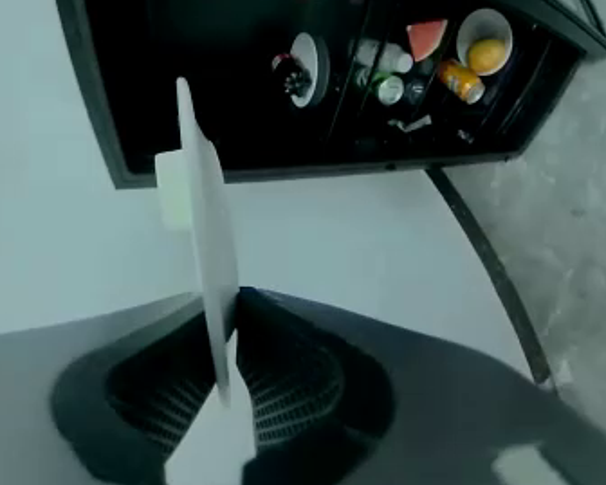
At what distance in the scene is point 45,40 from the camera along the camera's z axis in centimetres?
33.2

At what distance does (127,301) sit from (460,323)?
827mm

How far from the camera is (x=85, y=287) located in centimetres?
50.7

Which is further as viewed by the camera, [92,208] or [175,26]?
[92,208]

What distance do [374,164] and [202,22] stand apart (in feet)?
1.496

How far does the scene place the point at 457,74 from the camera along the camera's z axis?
518mm

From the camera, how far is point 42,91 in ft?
1.413

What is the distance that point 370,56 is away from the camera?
0.417 metres

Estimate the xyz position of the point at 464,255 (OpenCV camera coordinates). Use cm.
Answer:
(50.4, 5.7, 85.5)

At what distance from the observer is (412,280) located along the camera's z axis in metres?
0.764

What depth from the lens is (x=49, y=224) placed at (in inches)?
20.66

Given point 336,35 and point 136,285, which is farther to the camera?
point 136,285

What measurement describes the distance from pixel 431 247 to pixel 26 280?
1.088 meters

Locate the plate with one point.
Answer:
[204,229]

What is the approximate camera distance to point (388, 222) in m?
0.833

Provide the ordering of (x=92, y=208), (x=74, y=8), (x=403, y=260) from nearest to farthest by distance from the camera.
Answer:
1. (x=74, y=8)
2. (x=92, y=208)
3. (x=403, y=260)

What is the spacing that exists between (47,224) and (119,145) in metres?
0.481

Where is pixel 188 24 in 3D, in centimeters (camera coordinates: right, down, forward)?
(-21.6, -43.8, 39.9)
